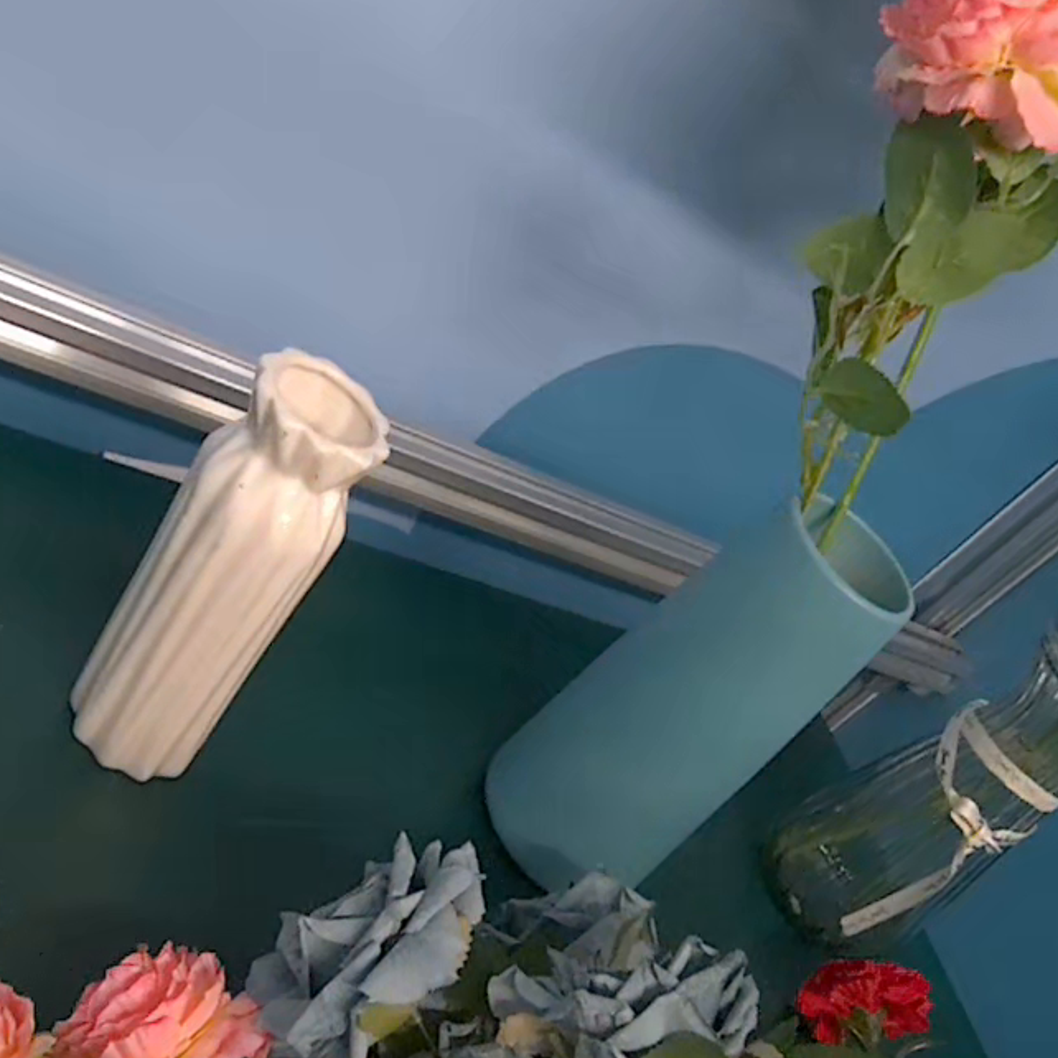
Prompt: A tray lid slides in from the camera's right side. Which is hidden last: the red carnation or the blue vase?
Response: The blue vase.

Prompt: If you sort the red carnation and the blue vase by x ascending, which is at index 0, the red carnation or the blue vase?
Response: The blue vase.

